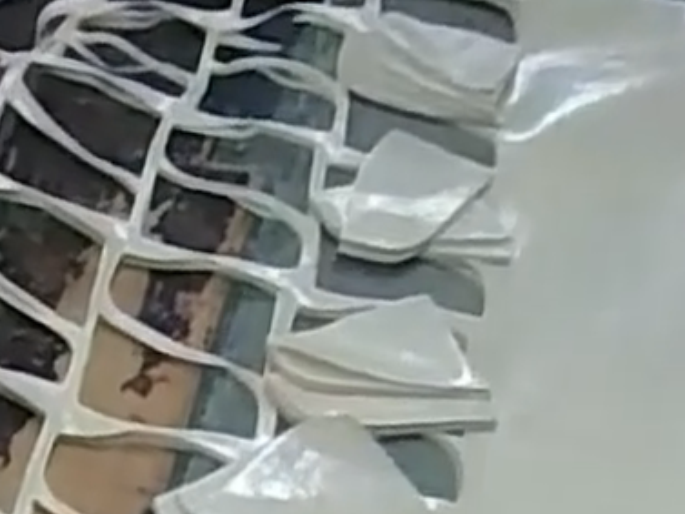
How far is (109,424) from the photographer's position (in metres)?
0.636

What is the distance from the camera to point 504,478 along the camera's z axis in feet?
2.104

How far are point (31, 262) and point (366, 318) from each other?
0.187 meters

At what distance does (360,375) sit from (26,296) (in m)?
0.181

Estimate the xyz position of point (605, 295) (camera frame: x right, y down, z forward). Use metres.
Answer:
(0.134, 0.021, 0.727)

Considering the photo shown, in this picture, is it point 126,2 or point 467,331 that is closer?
point 467,331

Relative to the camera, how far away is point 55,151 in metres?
0.761

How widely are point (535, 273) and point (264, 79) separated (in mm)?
231

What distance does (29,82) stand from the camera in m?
0.799

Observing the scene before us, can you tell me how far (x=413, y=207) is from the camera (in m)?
0.742

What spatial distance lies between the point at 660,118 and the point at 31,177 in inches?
14.67

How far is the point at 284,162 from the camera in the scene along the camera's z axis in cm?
79.3

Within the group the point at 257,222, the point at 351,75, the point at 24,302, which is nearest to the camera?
the point at 24,302

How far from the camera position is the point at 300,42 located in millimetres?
900

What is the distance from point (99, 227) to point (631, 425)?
0.288m

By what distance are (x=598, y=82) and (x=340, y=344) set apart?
29.6 cm

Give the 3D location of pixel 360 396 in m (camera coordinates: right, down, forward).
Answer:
(0.008, 0.068, 0.652)

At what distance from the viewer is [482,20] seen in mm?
905

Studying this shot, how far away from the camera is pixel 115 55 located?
2.855 ft

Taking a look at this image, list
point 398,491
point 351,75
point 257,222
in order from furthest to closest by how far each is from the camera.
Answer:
point 351,75, point 257,222, point 398,491

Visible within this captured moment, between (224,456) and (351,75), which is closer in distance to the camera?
(224,456)

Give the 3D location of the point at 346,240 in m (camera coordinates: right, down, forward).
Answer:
(0.001, -0.009, 0.735)

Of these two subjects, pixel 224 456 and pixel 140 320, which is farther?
pixel 140 320
